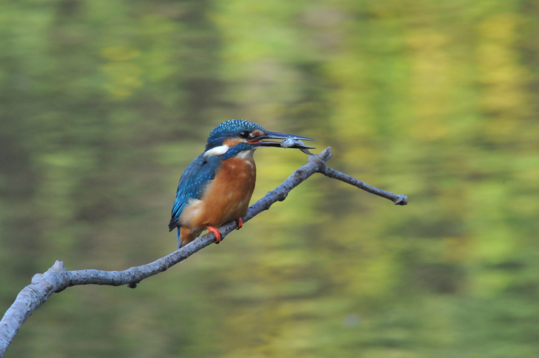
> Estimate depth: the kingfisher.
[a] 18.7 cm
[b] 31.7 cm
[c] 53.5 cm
[c] 53.5 cm
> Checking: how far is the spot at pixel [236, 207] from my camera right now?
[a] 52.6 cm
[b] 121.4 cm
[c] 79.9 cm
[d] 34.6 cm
[a] 52.6 cm
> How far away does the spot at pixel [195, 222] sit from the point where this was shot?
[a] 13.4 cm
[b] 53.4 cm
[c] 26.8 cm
[b] 53.4 cm
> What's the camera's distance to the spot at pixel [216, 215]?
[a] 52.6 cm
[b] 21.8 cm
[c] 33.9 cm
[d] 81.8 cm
[a] 52.6 cm
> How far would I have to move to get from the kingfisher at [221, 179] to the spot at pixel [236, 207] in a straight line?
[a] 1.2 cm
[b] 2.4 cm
[b] 2.4 cm
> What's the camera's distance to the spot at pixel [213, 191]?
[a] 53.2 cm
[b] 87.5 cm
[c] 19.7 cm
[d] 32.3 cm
[a] 53.2 cm
